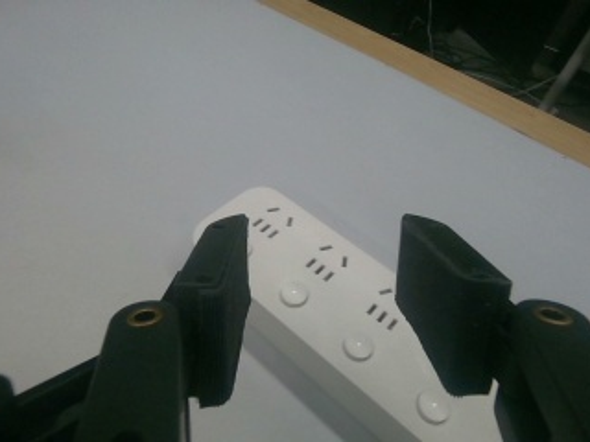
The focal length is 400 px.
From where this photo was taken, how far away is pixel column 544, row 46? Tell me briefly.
Looks like 66.5in.
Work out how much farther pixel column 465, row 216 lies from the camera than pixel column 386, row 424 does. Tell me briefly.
Depth difference is 4.8in.
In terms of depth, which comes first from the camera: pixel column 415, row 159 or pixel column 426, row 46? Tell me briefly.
Pixel column 415, row 159, it seems.
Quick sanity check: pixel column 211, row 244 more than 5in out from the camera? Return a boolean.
false
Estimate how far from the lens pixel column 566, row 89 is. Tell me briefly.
Approximately 63.9in.
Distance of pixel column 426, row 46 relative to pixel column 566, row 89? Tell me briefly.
23.9in
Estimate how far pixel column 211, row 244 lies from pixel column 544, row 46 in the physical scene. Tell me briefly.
Roughly 80.8in in a straight line.
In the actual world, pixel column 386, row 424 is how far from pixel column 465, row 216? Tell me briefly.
Best guess: 7.0in.
